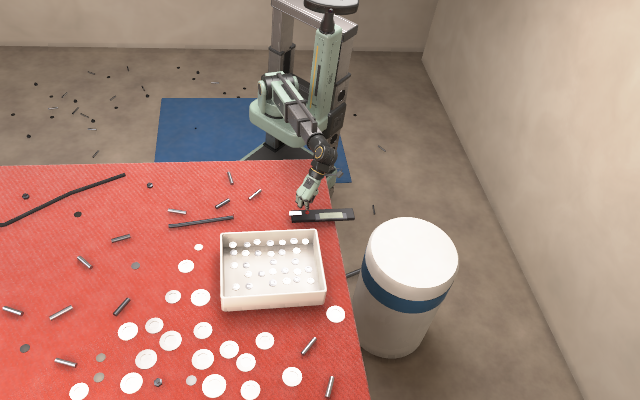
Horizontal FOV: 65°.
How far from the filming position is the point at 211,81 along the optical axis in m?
3.877

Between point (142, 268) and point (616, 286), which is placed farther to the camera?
point (616, 286)

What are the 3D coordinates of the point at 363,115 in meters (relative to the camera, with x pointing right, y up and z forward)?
(0.325, 0.630, 3.782)

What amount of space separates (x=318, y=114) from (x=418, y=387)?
1.388 metres

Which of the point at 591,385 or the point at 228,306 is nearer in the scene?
the point at 228,306

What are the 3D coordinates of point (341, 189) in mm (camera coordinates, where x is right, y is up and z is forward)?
(137, 67, 3241)

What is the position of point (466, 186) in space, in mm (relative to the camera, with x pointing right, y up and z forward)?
(976, 90, 3376)

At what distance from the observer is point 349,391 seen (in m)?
1.600

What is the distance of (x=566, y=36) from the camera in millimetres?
2488

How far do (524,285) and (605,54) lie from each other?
4.265 feet

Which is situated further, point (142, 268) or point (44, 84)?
point (44, 84)

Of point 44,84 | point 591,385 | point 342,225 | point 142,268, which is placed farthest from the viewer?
point 44,84

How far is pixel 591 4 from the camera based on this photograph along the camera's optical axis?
230.9 centimetres

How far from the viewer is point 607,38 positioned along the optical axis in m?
2.218

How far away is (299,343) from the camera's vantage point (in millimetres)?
1692

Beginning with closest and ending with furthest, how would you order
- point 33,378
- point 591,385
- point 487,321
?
1. point 33,378
2. point 591,385
3. point 487,321

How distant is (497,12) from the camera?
3118 mm

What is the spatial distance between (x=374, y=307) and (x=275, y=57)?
4.346 feet

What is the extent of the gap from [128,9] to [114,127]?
1.045 meters

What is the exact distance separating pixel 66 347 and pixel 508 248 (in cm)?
242.2

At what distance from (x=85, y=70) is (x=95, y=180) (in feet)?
6.942

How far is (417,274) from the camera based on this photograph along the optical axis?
82.29 inches

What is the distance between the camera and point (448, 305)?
2.735 m
